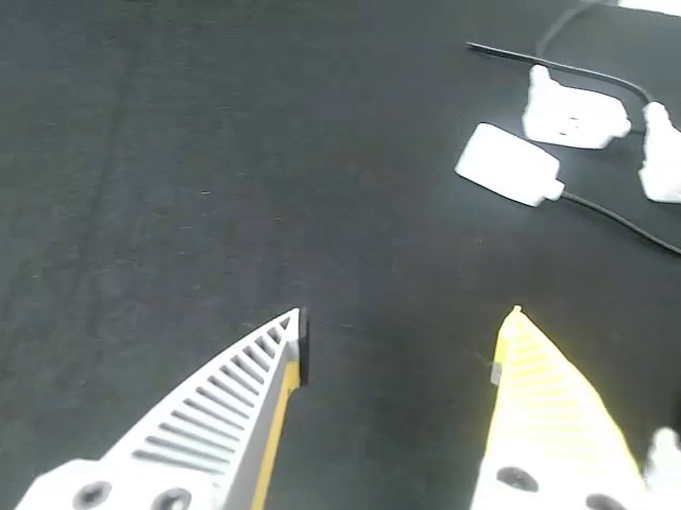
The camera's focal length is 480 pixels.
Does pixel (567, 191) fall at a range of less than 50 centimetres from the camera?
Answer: yes
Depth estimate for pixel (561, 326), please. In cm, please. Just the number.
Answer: 25.9
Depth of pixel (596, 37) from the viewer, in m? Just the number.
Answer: 0.423
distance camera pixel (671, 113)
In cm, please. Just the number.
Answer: 37.0
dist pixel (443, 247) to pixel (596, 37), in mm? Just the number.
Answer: 282
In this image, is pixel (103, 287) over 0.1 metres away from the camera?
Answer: yes
